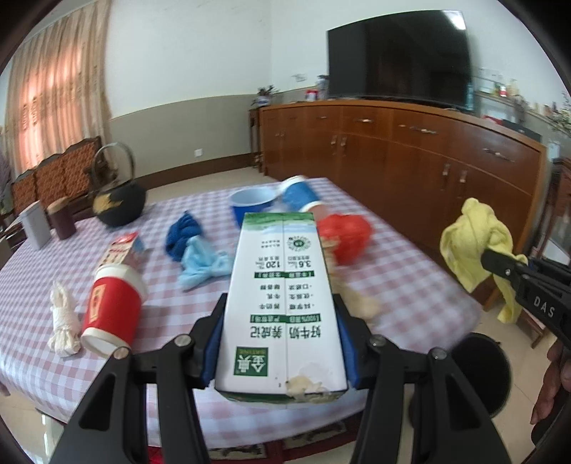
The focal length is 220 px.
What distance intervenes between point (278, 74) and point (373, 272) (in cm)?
283.5

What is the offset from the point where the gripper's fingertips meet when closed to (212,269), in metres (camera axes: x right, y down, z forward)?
(-0.078, -0.004, 0.117)

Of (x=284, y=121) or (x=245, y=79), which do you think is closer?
(x=284, y=121)

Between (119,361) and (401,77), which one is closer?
(119,361)

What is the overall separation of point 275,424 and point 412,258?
26.8 centimetres

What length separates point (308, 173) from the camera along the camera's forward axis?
1630 millimetres

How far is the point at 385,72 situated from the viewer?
0.950 meters

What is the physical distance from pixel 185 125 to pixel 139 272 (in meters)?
2.461

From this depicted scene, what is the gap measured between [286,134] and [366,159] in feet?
2.915

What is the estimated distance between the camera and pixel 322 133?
1334mm

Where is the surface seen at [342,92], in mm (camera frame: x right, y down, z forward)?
(483, -1153, 1337)

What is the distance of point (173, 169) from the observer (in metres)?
2.290

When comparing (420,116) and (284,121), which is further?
(284,121)

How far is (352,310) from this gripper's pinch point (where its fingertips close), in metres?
0.089

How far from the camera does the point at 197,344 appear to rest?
0.071 m

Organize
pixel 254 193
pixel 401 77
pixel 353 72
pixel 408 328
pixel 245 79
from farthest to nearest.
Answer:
pixel 245 79 > pixel 353 72 > pixel 401 77 > pixel 254 193 > pixel 408 328

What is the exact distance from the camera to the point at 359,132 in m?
1.068

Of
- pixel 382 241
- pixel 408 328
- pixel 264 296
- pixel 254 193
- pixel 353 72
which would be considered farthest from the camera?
pixel 353 72

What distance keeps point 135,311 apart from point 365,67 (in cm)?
171.9

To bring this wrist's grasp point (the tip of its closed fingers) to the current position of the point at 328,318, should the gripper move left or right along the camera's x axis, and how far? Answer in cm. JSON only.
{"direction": "right", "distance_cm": 2.2}

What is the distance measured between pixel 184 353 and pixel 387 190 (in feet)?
3.934

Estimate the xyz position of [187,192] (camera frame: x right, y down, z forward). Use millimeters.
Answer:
(-910, -497, 1986)

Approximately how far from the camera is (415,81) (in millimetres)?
813

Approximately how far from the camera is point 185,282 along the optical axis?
241mm

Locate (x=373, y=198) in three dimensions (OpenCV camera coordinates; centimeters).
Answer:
(53.8, -25.7, 115.1)

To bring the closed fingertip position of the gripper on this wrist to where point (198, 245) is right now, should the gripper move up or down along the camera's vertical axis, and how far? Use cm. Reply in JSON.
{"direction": "up", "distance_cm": 3.3}

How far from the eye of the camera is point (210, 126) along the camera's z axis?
223.5 centimetres
